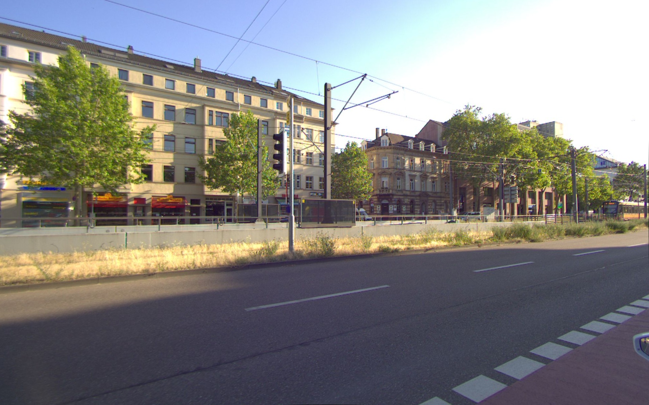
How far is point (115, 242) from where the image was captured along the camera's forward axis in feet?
34.7

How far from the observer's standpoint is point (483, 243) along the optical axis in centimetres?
1396

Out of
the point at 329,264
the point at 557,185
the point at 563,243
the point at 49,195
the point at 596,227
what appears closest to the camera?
the point at 329,264

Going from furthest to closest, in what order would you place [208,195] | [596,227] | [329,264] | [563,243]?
[208,195] > [596,227] > [563,243] > [329,264]

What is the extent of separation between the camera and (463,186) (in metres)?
72.9

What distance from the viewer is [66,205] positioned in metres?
32.7

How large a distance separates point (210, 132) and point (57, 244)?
3227 cm

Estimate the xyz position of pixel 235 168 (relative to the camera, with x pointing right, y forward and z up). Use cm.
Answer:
(-913, 3335, 350)

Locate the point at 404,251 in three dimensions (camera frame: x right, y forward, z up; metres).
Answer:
(2.63, 11.23, -1.50)

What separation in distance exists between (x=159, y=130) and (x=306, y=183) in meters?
20.0

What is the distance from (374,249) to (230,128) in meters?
29.9

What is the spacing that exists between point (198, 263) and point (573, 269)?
30.2 feet

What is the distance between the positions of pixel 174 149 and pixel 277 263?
114ft

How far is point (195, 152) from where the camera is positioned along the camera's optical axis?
130 ft

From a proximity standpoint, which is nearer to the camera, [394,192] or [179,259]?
[179,259]

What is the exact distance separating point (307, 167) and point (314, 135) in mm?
4878

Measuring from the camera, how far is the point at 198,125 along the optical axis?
3991 cm

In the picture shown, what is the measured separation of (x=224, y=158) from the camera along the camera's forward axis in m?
32.5

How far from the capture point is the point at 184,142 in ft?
136

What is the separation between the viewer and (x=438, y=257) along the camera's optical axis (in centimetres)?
995

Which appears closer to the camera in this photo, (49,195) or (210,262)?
(210,262)

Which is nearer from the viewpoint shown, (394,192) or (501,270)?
(501,270)

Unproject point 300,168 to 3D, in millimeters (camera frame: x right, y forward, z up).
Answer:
(-3702, 46903, 4936)
